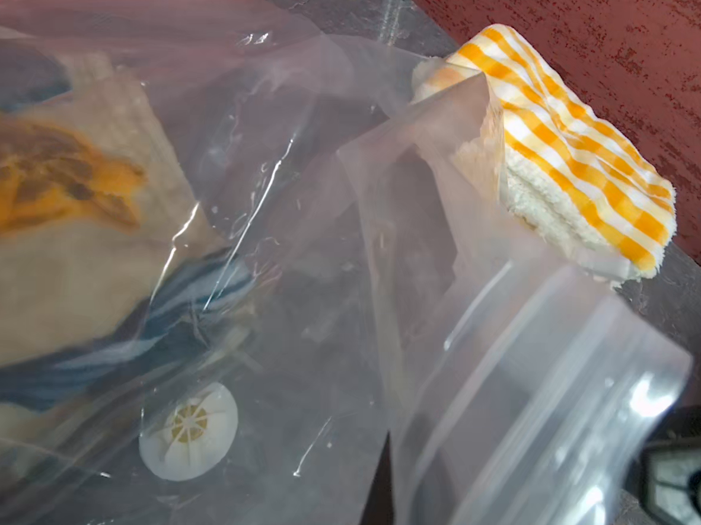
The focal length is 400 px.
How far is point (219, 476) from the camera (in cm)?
23.8
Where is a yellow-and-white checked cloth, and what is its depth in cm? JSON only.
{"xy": [587, 193], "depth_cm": 32.6}
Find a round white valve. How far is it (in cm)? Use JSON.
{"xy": [184, 447], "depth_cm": 23.5}
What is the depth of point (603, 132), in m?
0.42
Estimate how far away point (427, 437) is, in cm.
8.6
